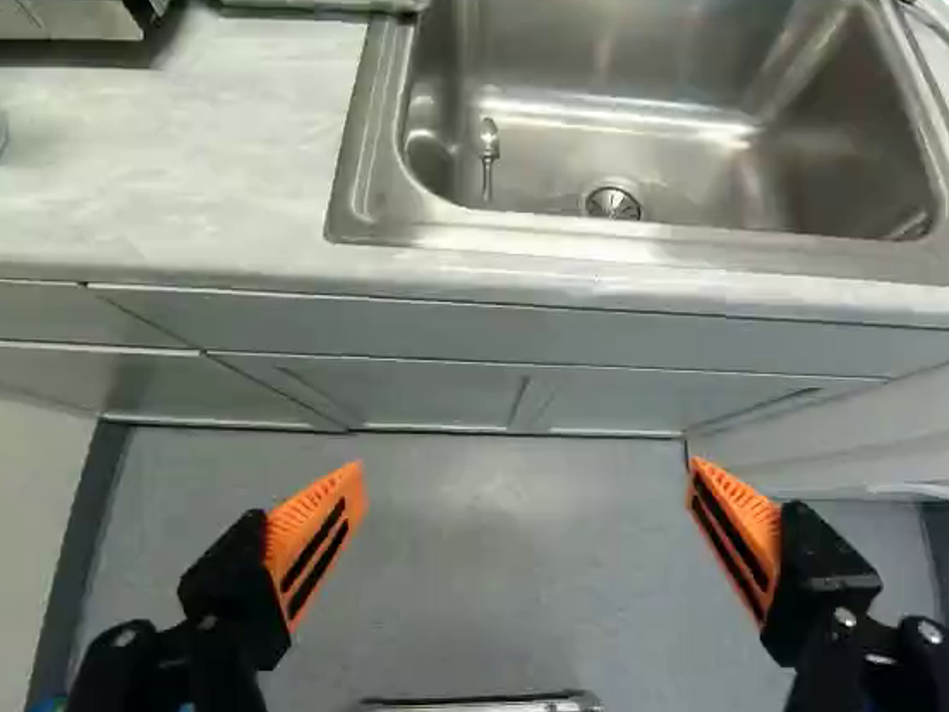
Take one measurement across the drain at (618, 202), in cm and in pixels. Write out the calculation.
Real size ≈ 8.3 cm
Endpoints: (584, 200), (639, 204)
Apparent size = √((639 - 584)² + (204 - 200)²) = 55 px
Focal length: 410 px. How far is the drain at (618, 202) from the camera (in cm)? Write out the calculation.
Depth = focal length · real size / apparent size = 410 · 8.3 / 55 = 61.9 cm
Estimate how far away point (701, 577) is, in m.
1.065
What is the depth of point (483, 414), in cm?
86.3
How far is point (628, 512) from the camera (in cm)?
109.4
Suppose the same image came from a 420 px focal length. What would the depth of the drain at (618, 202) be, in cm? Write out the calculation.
Depth = focal length · real size / apparent size = 420 · 8.3 / 55 = 63.4 cm
